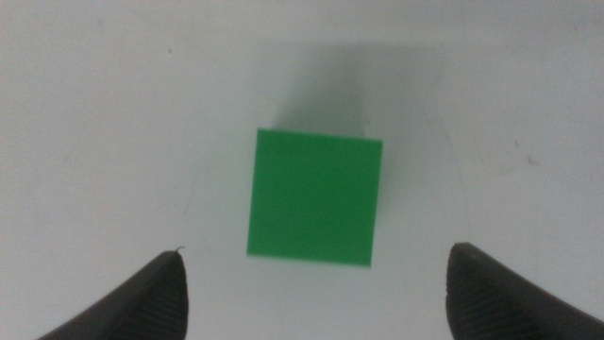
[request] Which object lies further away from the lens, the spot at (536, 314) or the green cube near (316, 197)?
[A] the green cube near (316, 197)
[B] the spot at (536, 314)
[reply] A
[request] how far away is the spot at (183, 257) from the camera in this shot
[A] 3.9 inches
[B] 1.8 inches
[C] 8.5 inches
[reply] C
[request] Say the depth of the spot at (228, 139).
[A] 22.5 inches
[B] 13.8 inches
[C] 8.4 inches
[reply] C
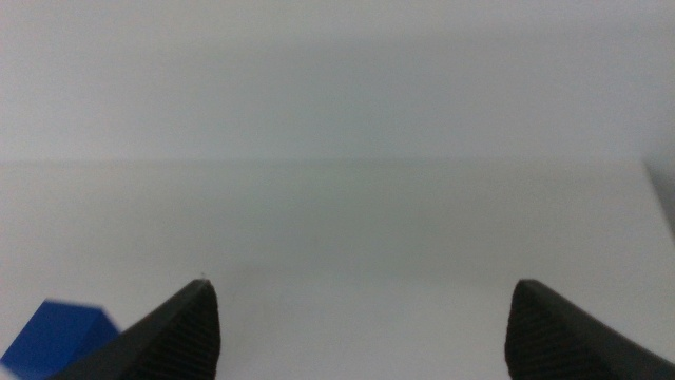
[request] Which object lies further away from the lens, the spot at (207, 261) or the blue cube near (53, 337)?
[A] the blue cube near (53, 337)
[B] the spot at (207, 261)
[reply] B
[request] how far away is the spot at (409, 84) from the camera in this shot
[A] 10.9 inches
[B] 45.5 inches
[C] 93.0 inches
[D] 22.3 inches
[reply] D
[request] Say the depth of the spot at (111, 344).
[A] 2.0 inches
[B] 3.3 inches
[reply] B
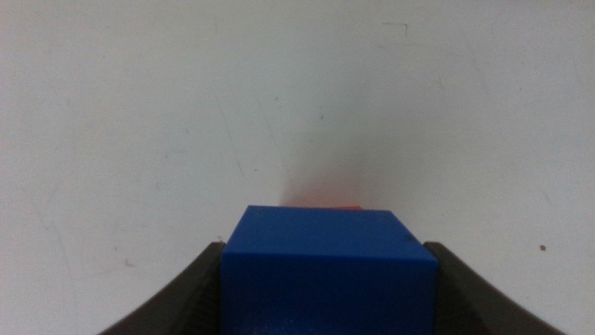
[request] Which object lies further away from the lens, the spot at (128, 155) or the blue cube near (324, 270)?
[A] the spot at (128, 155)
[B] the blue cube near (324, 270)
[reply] A
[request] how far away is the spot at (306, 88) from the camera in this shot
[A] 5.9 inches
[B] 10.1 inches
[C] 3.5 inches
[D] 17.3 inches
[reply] B
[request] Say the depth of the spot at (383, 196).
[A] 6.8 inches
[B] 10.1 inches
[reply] B
